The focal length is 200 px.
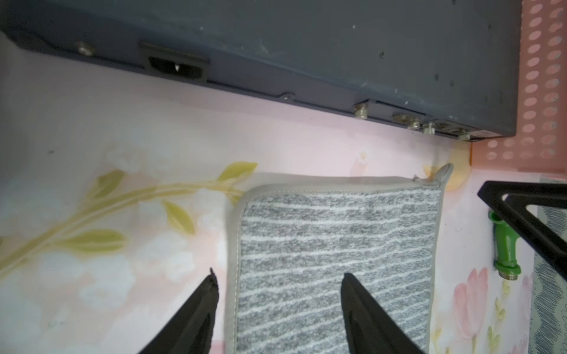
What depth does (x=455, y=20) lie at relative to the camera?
176 mm

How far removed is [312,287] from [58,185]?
18.1 centimetres

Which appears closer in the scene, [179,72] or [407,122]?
[179,72]

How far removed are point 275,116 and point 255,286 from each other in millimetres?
122

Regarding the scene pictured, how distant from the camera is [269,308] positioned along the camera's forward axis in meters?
0.16

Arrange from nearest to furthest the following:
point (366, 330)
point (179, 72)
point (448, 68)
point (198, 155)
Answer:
point (366, 330)
point (179, 72)
point (198, 155)
point (448, 68)

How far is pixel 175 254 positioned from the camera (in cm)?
12.8

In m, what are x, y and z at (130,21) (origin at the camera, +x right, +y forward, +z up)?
(-0.061, 0.080, 0.058)

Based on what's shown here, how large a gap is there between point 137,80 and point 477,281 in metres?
0.47

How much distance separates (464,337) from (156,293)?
0.41 m

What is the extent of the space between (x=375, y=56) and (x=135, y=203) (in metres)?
0.18

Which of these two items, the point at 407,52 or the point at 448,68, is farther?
the point at 448,68

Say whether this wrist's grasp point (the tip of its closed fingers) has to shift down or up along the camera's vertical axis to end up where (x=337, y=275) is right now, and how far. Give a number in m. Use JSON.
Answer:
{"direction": "down", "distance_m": 0.038}

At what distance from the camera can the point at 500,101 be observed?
21.6 centimetres

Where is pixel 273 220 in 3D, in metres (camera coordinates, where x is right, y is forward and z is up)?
(-0.005, 0.155, -0.035)

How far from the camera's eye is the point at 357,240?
0.622ft

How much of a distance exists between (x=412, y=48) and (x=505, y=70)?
163 millimetres

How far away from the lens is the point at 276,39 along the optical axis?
10.5 cm

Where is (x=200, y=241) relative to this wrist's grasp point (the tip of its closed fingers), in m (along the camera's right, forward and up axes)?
(-0.054, 0.038, 0.007)

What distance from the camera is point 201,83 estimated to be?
0.404 ft

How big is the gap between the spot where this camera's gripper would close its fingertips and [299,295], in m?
0.09

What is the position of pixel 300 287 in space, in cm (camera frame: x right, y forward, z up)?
(1.7, 16.7, -9.0)

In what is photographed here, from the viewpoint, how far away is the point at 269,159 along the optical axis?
0.15m

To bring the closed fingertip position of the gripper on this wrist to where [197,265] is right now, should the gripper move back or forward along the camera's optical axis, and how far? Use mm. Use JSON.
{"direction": "forward", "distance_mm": 38}

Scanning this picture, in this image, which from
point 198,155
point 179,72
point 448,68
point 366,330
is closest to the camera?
point 366,330

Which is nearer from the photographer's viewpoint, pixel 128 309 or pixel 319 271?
pixel 128 309

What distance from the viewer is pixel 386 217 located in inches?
8.10
